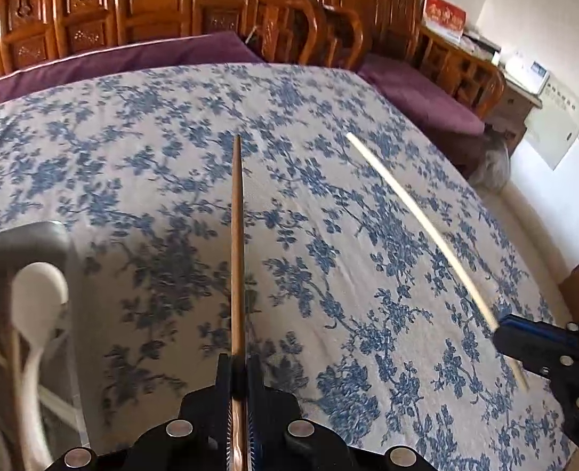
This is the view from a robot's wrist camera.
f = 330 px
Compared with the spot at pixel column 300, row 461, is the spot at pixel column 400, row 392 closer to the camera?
no
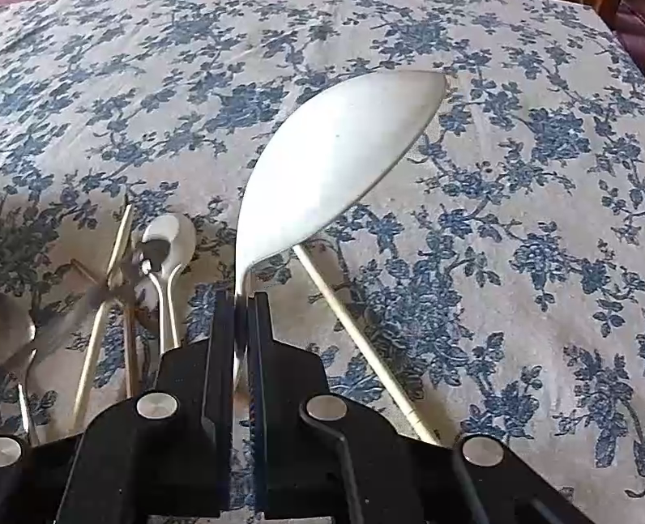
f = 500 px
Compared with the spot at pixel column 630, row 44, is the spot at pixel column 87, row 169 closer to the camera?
yes
